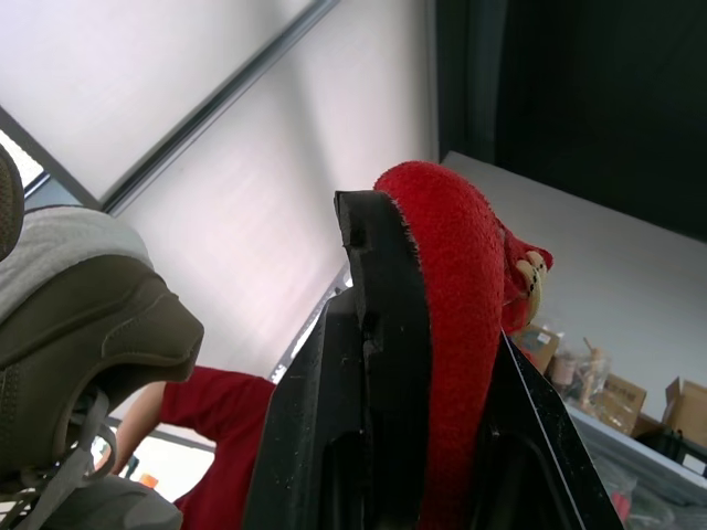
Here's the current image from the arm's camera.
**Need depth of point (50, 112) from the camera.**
86.1 centimetres

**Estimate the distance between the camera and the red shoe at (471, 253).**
6.4 centimetres

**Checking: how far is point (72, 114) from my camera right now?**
89.2 centimetres

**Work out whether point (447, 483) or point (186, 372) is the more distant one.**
Point (186, 372)

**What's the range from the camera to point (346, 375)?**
6.4 centimetres

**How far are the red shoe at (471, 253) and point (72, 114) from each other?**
107.1 centimetres

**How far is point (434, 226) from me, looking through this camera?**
6.7 centimetres

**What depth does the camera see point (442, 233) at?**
6.6 centimetres

